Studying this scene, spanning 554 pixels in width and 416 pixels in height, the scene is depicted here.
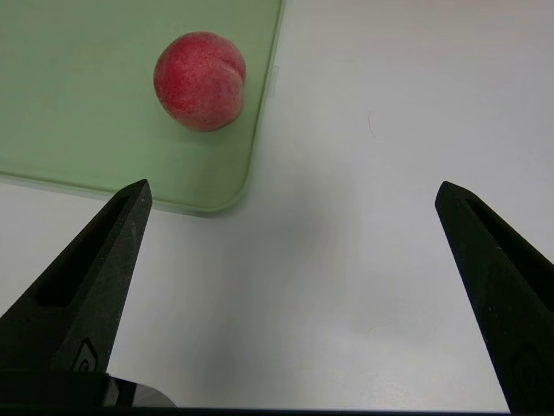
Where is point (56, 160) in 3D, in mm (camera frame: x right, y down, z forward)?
(-202, -43, 331)

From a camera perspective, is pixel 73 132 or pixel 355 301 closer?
pixel 355 301

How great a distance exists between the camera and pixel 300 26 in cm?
33.6

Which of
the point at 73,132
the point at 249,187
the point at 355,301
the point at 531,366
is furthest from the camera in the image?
the point at 73,132

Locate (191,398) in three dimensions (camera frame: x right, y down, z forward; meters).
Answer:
(-0.066, 0.147, 0.283)

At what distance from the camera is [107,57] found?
34.7cm

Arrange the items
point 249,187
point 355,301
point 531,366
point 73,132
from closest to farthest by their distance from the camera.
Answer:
point 531,366
point 355,301
point 249,187
point 73,132

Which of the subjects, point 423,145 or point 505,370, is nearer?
point 505,370

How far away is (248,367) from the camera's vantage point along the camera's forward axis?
28.4 cm

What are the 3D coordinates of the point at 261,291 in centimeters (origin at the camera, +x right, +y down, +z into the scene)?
(-1.3, 6.6, 29.4)

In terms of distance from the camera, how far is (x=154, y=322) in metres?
0.30

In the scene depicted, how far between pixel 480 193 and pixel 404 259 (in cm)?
7.7

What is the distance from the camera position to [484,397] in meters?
0.27

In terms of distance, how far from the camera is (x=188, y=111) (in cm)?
27.5

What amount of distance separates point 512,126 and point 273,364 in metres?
0.26

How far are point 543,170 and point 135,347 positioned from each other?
1.134 feet

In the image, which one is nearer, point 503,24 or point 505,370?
point 505,370

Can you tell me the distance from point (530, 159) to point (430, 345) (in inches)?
6.33

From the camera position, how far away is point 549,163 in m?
0.29

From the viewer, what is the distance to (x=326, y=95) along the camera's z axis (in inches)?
12.62

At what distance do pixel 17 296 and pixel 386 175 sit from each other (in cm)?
33.0

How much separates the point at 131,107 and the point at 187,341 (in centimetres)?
21.1

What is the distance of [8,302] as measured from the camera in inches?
12.31
